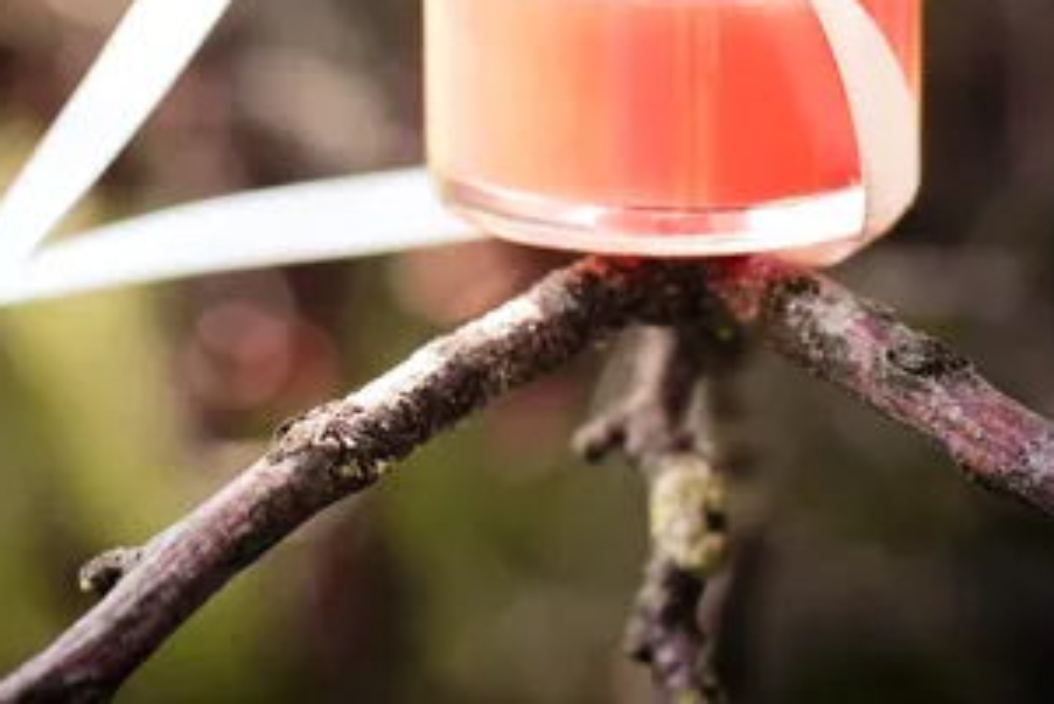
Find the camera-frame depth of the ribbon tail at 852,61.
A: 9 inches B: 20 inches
A
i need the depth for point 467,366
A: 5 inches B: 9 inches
B
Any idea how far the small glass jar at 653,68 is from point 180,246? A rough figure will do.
2 inches
